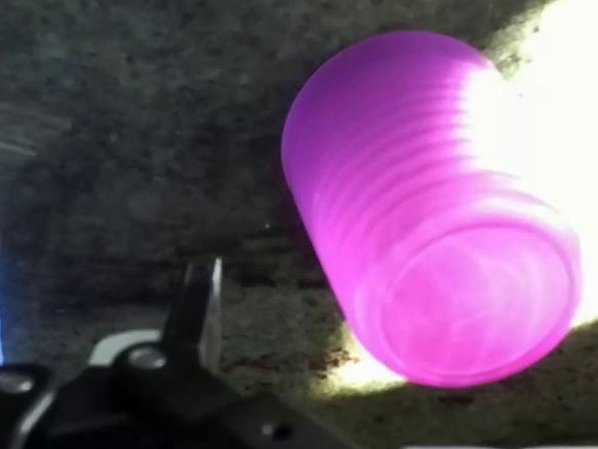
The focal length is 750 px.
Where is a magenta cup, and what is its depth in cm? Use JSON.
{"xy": [405, 175], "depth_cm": 17.1}
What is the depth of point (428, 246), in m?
0.162
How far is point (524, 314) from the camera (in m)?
0.174
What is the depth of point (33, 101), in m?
0.226
